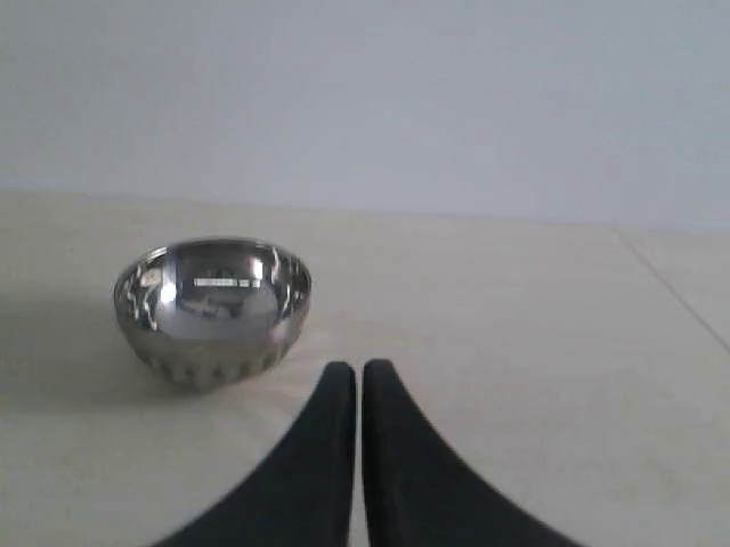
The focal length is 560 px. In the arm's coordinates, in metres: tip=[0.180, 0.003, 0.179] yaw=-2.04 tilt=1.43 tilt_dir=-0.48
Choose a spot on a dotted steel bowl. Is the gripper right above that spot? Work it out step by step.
Dotted steel bowl: at (213, 309)
Going straight down, the gripper lands: below the picture
Offset right in the picture ≈ -0.105 m
Offset up in the picture ≈ 0.289 m
Picture right, in the arm's axes = (cos(yaw), sin(yaw)) = (cos(-2.04), sin(-2.04)) = (-0.452, -0.892)
Picture up, in the arm's axes = (-sin(yaw), cos(yaw)) = (0.892, -0.452)
Move = offset right × picture right + offset up × picture up = -0.105 × (-0.452, -0.892) + 0.289 × (0.892, -0.452) = (0.305, -0.037) m
Target = tip + move = (0.180, 0.003) + (0.305, -0.037) = (0.485, -0.034) m
Length of the move = √(0.305² + (-0.037)²) = 0.307 m
Lined up (within 0.02 m)? 0.307 ≥ 0.02, so no
